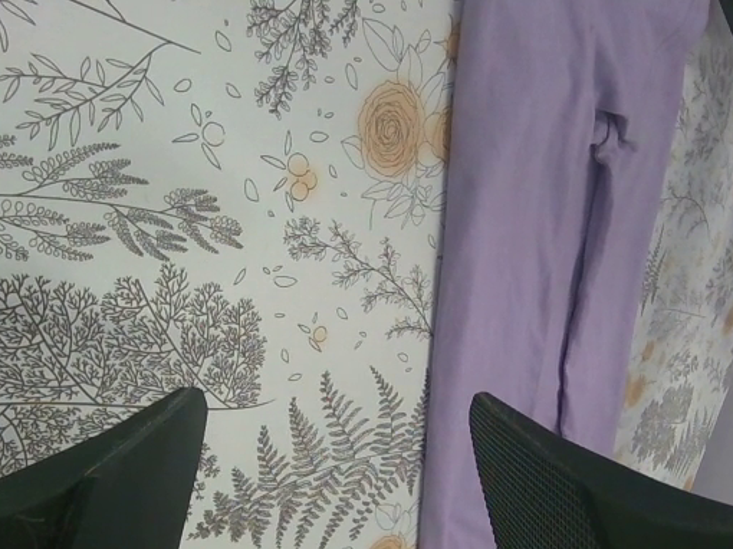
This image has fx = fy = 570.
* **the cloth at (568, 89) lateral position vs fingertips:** 12 centimetres to the right
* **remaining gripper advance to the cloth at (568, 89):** 20 centimetres
